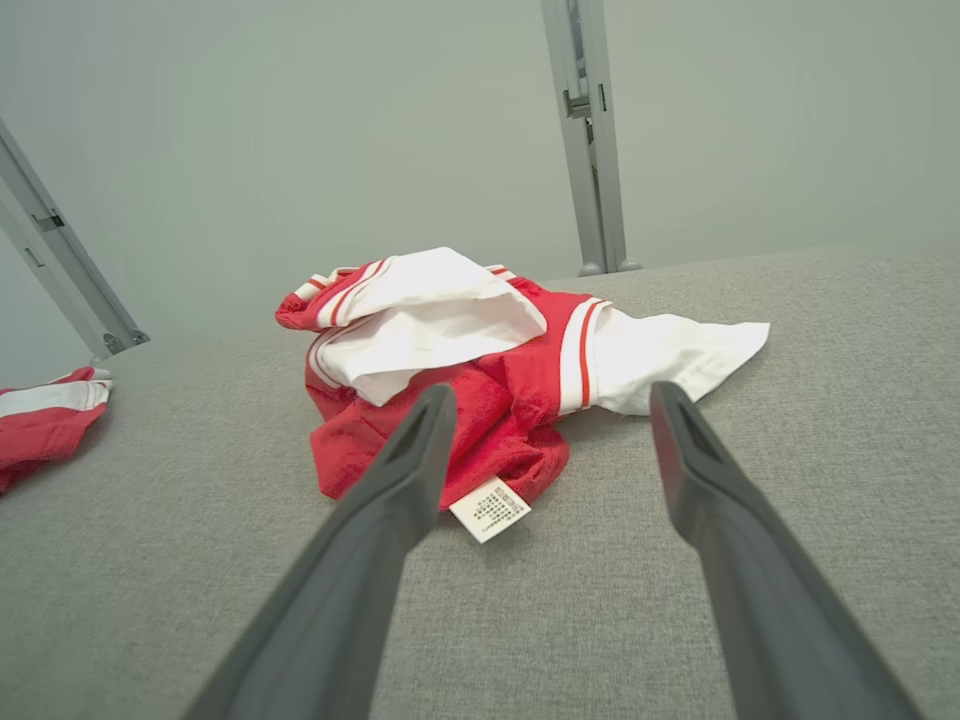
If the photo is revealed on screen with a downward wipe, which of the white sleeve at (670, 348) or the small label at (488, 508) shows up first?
the white sleeve
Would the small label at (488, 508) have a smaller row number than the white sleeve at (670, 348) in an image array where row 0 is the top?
no
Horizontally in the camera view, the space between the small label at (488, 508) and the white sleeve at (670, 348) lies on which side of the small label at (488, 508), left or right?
right
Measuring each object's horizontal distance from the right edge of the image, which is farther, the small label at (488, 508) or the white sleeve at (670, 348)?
the small label
